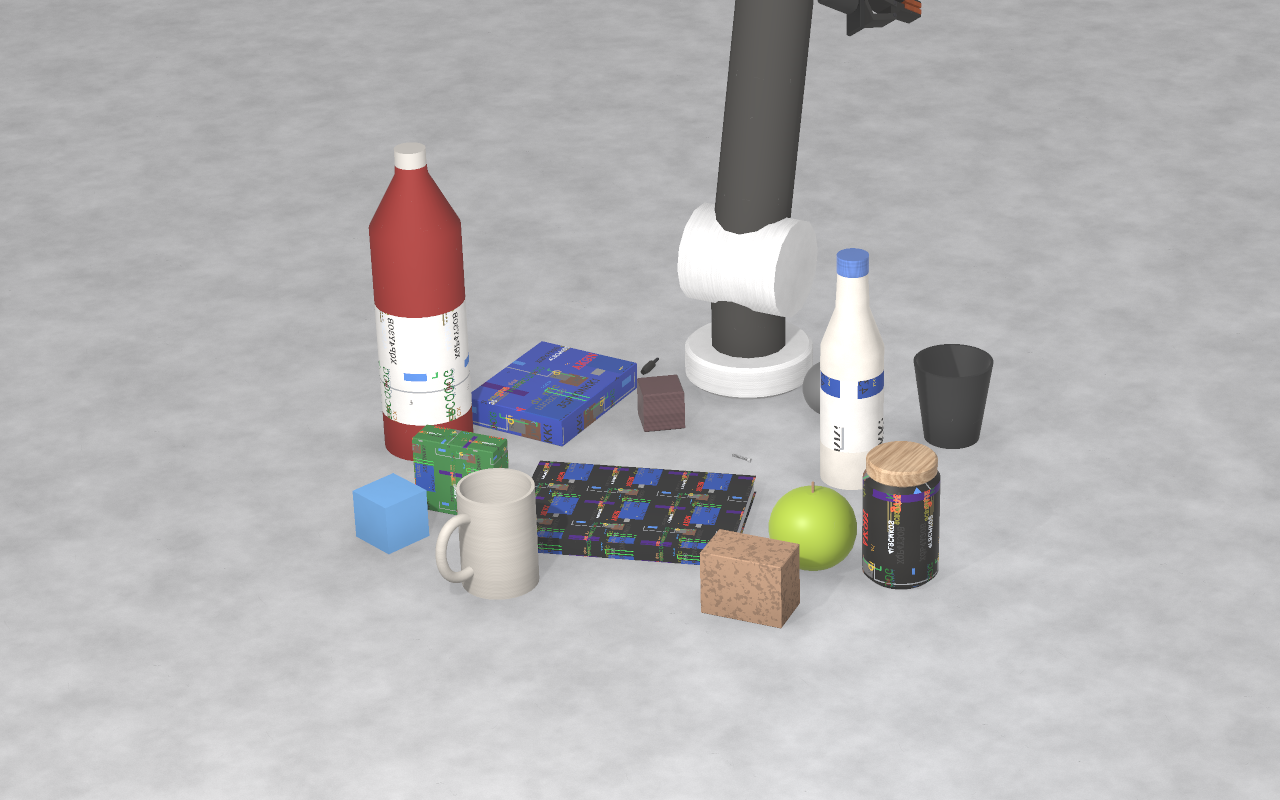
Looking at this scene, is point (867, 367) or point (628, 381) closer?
point (867, 367)

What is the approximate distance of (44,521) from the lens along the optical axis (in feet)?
8.882

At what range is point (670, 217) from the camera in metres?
3.323

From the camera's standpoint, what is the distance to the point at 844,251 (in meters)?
2.650

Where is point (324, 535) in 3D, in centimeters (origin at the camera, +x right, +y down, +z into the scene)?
(-29.4, 12.6, 266.8)

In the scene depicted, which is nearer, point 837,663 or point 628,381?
point 837,663

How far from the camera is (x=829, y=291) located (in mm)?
3127

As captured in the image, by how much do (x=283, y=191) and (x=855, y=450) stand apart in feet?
3.302

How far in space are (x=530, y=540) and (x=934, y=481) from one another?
1.187 feet

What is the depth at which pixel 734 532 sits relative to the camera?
8.289 feet

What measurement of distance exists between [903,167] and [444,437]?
96.7cm

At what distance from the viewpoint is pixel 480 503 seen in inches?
99.03

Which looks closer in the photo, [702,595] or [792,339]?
[702,595]

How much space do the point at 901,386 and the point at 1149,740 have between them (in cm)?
67.3

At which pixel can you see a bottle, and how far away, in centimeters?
(419, 306), 272.0 centimeters

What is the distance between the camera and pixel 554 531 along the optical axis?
2.626m

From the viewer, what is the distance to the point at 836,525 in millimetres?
2546

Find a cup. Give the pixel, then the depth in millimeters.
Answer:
[952, 393], 2751 millimeters

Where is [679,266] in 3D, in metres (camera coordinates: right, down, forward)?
(0.040, -0.134, 2.879)
